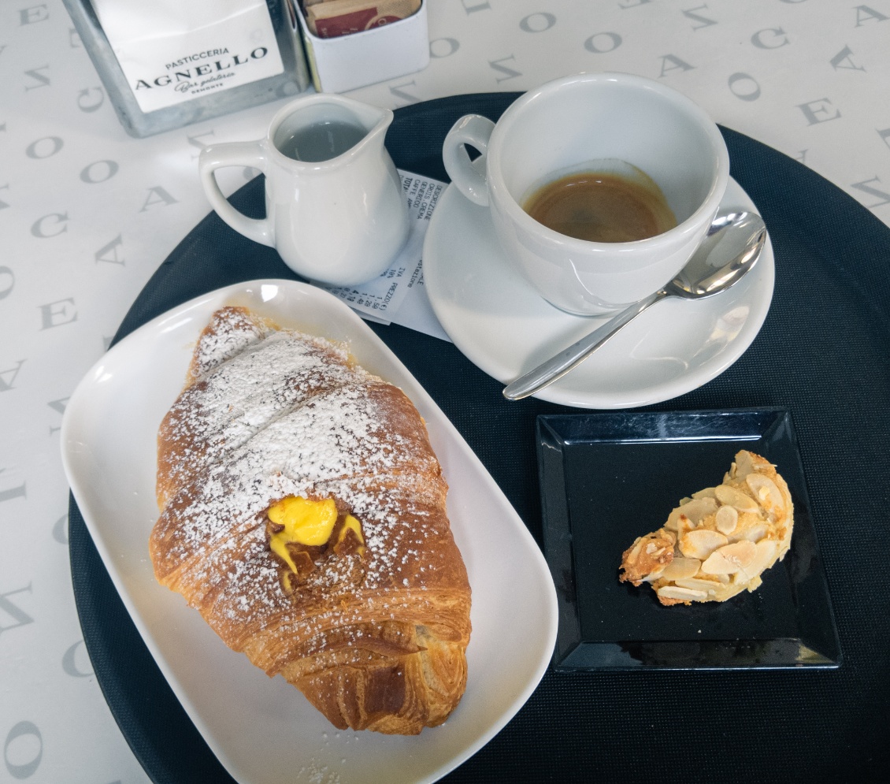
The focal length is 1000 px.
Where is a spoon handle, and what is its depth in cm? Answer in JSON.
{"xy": [575, 351], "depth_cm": 36.7}
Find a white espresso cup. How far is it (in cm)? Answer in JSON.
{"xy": [581, 148], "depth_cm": 38.7}
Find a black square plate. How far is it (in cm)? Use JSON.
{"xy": [636, 502], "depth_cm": 36.6}
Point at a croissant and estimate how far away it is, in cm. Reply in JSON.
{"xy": [313, 524], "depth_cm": 34.1}
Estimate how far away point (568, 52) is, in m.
0.50
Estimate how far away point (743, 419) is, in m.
0.37
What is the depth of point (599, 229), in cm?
39.5
